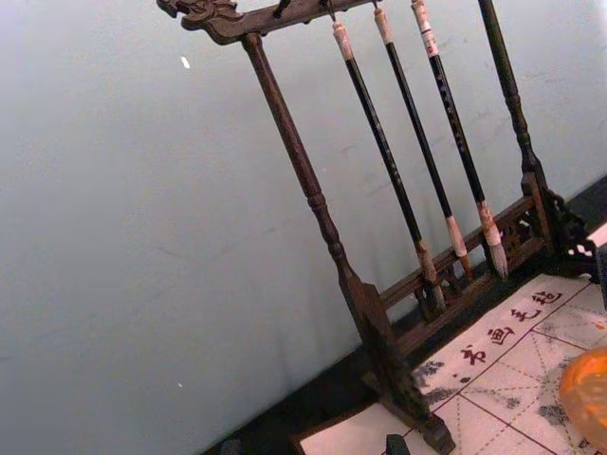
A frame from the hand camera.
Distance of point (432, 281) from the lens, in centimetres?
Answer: Roughly 29.0 cm.
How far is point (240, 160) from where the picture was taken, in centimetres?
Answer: Roughly 35.7 cm.
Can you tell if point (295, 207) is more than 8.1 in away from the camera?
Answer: Yes.
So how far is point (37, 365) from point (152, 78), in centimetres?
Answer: Roughly 26.9 cm.
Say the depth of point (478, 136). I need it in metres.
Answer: Roughly 0.452 m.
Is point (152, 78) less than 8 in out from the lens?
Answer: No.
